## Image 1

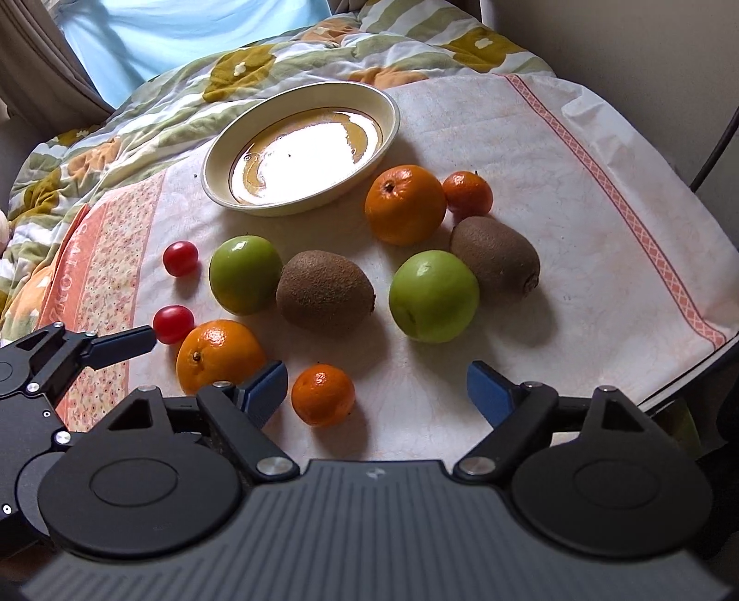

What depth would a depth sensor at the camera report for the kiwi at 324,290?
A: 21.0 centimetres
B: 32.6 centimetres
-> A
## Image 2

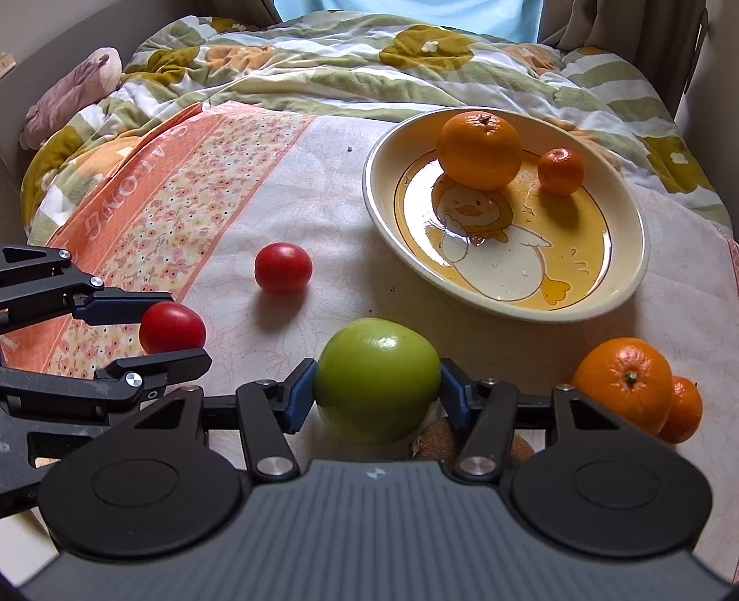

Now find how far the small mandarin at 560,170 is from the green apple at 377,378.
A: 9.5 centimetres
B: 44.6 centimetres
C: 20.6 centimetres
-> C
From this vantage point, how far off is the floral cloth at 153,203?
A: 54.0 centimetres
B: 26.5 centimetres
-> B
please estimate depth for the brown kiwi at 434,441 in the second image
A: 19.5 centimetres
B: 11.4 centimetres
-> B
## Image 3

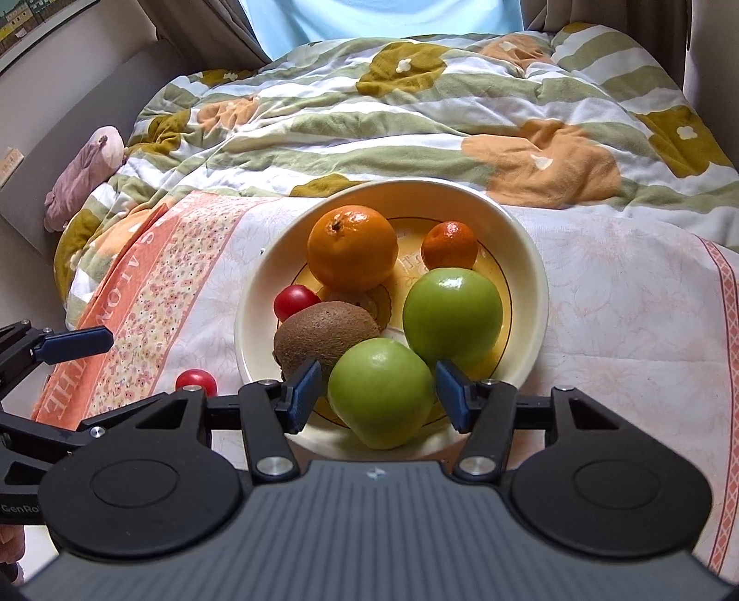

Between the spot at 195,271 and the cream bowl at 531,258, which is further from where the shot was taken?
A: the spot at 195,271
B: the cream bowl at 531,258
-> A
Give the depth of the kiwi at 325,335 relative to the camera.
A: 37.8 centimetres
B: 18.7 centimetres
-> B
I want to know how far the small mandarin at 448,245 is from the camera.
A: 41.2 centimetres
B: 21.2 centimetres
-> B
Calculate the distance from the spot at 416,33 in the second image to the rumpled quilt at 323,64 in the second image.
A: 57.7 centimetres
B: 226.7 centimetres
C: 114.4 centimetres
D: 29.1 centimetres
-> D
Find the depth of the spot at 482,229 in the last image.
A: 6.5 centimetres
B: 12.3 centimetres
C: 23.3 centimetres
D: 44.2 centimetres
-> C
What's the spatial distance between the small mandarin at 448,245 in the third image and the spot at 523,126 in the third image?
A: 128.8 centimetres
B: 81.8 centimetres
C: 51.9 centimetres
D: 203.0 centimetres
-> C
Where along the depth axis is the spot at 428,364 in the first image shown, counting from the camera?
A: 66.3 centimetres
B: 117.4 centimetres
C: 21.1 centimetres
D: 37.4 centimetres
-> C
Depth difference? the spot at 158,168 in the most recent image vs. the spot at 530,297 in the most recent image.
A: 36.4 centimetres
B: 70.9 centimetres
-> B
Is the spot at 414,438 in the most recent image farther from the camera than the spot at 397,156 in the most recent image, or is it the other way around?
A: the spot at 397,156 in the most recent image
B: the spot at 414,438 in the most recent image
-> A
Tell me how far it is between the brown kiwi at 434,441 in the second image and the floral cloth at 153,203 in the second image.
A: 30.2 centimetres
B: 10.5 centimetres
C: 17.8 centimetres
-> A
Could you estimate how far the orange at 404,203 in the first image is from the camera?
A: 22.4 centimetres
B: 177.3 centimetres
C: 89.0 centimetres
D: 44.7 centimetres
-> A
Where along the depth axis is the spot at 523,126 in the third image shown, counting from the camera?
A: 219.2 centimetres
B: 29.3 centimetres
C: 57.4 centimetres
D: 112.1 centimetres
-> C
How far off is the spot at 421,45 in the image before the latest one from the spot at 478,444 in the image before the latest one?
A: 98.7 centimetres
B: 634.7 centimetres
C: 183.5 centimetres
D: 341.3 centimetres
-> A
